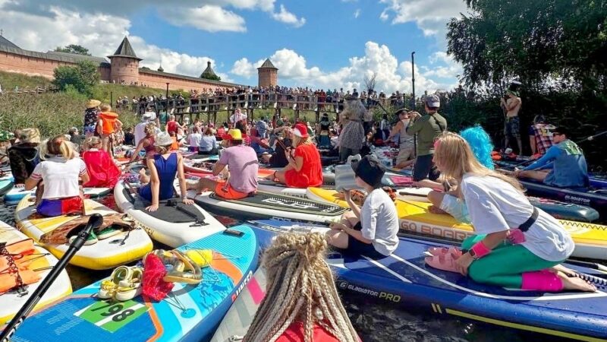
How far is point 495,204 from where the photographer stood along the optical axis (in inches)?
124

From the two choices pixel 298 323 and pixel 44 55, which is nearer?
pixel 298 323

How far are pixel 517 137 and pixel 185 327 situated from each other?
457 inches

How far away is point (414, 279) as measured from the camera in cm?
383

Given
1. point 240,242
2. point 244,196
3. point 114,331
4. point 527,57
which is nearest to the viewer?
point 114,331

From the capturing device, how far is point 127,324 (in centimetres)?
300

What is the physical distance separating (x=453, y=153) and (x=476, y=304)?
4.13 ft

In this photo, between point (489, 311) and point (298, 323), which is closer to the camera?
point (298, 323)

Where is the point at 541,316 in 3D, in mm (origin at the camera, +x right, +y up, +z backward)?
(1852, -1131, -3252)

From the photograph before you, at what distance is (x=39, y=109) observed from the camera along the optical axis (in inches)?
872

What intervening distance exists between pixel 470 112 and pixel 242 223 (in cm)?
1271

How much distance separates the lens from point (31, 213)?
5859mm

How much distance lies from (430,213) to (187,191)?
167 inches

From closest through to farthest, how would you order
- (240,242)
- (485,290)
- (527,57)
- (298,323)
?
(298,323) → (485,290) → (240,242) → (527,57)

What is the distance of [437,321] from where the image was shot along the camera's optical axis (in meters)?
3.73

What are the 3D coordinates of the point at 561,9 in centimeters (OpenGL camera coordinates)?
(798, 498, -1290)

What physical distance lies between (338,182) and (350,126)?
4.22 meters

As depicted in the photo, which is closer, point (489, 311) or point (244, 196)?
point (489, 311)

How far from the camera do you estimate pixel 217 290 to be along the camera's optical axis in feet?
11.8

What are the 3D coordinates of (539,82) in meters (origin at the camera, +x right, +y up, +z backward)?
(8.10, 3.04, -14.37)

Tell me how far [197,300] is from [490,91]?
52.1ft

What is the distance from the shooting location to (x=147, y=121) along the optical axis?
38.7 ft

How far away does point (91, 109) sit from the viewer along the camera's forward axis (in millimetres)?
12641
